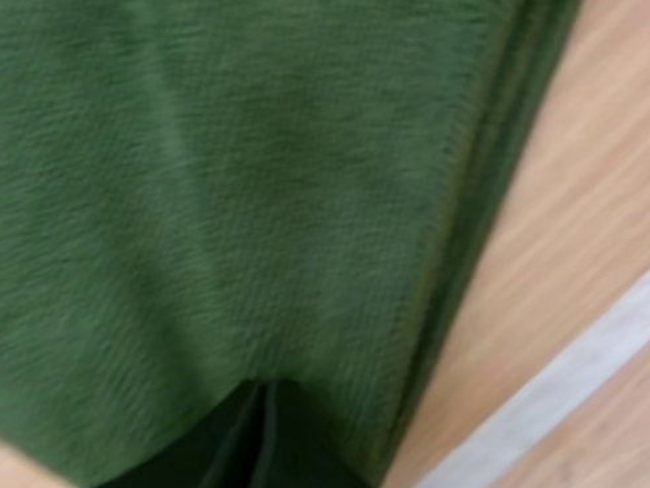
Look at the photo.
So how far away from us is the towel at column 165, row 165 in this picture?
0.134 m
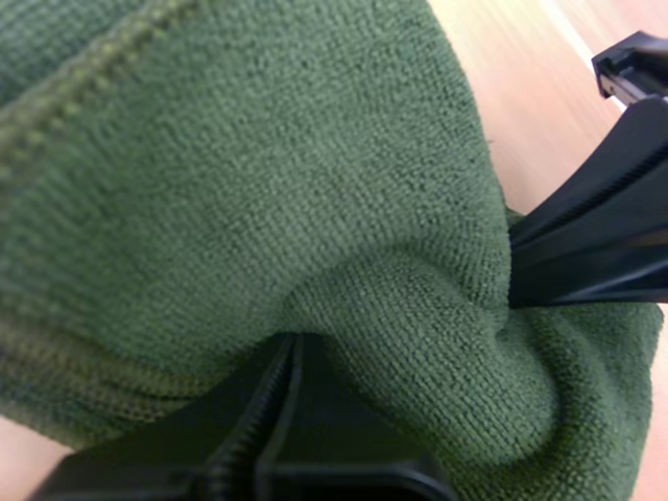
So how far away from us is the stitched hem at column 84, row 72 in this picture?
0.075 m
